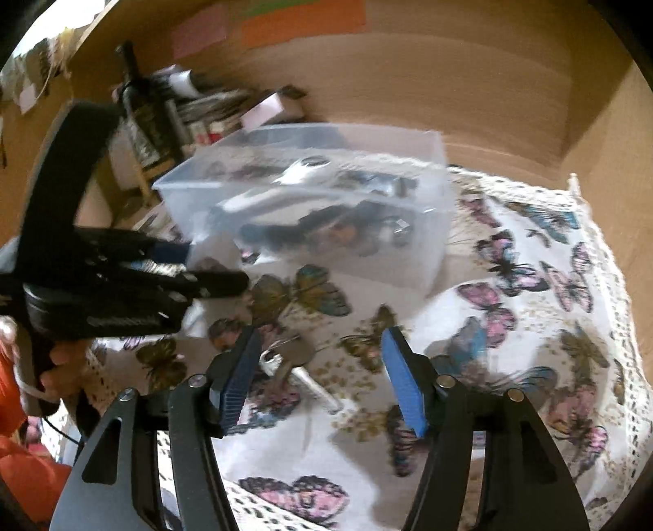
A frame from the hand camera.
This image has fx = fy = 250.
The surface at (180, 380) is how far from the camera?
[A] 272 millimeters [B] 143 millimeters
B
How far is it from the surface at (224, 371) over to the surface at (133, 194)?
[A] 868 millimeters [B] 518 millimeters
B
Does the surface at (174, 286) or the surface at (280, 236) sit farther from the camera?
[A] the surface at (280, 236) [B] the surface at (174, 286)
A
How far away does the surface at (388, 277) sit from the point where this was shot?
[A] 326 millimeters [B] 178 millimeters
B
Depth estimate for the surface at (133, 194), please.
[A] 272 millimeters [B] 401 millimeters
B
